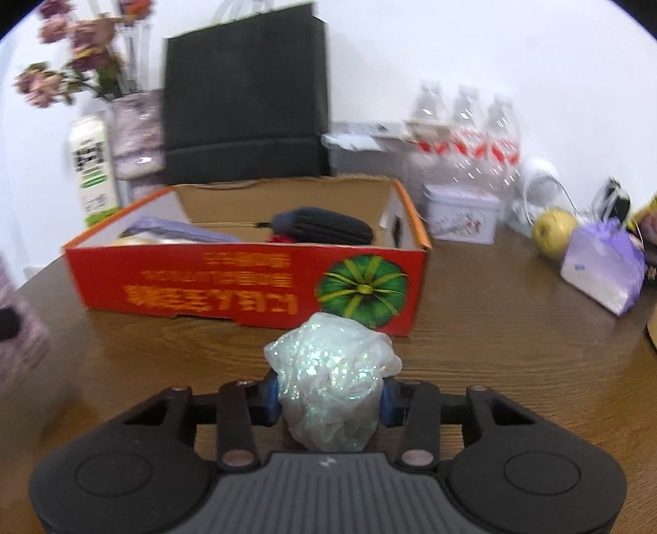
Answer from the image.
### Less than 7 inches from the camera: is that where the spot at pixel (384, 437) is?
Yep

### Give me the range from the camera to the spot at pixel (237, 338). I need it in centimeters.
21.9 centimeters

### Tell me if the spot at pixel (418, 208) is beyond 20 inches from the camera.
Nope

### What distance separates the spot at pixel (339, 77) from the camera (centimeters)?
40.3 centimeters

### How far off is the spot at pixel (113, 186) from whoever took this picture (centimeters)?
40.7 centimeters

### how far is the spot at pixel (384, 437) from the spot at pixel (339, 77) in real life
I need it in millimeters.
502 millimeters

